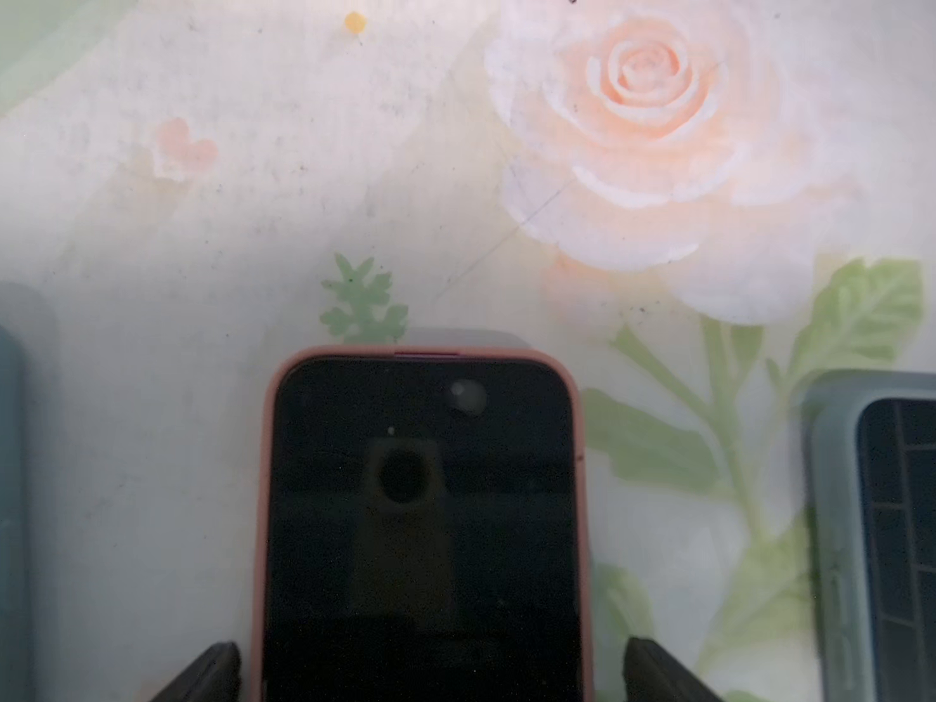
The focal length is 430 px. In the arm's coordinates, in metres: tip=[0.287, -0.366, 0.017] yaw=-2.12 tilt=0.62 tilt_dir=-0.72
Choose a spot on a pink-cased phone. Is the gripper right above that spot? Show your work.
Pink-cased phone: at (413, 352)
Spot straight below the gripper: (431, 648)
Gap right in the picture: about -0.005 m
Gap up in the picture: about 0.062 m
Picture right, in the arm's axes = (cos(yaw), sin(yaw)) = (cos(-2.12), sin(-2.12)) = (-0.522, -0.853)
Picture up, in the arm's axes = (-sin(yaw), cos(yaw)) = (0.853, -0.522)
Move = gap right * picture right + gap up * picture up = -0.005 * (-0.522, -0.853) + 0.062 * (0.853, -0.522) = (0.055, -0.028) m
Goal = tip + move = (0.287, -0.366) + (0.055, -0.028) = (0.342, -0.394) m
Length of the move = sqrt(0.055^2 + (-0.028)^2) = 0.062 m
Lined up (within 0.02 m)? 0.062 >= 0.02, so no
